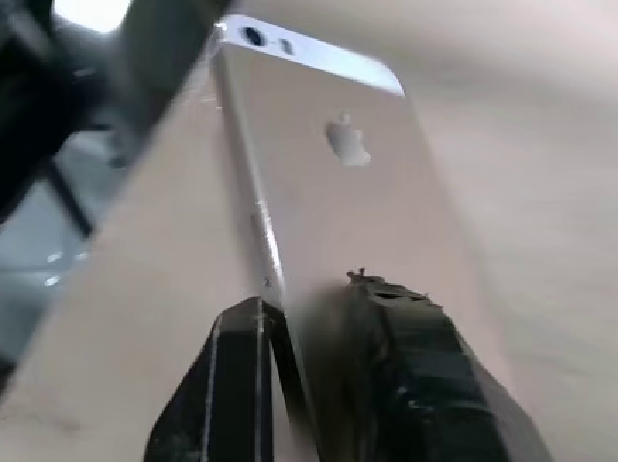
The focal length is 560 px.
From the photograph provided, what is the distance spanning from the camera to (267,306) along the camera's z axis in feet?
0.32

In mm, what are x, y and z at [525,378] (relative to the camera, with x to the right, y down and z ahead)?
(45, 31, 118)

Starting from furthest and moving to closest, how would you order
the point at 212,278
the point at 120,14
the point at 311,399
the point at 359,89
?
the point at 120,14 > the point at 359,89 > the point at 212,278 > the point at 311,399

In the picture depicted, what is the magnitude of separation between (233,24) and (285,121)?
0.03 m

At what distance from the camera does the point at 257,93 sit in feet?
0.40

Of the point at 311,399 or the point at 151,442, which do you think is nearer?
the point at 151,442

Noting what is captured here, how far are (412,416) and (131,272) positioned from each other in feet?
0.23

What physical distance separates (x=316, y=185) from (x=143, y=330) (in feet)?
0.15

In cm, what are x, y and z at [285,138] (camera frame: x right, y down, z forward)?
(-0.5, -1.9, 11.8)

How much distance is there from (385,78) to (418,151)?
0.079ft

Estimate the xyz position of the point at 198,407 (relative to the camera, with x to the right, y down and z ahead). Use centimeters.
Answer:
(-1.3, 2.1, 6.4)

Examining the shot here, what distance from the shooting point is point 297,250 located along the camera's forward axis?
4.01 inches

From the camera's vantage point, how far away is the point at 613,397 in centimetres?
12.1

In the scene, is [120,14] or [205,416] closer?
[205,416]

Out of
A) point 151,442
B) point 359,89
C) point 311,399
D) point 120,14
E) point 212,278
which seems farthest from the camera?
point 120,14

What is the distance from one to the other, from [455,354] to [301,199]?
4.9 centimetres

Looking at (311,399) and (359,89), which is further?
(359,89)

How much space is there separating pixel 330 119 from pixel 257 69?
0.02m

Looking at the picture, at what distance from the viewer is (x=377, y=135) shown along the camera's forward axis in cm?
13.4

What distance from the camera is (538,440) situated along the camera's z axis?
6.4 cm

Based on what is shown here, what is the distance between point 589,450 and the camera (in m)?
0.11

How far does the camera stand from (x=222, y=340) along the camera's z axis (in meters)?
0.07

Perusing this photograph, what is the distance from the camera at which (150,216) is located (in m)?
0.12
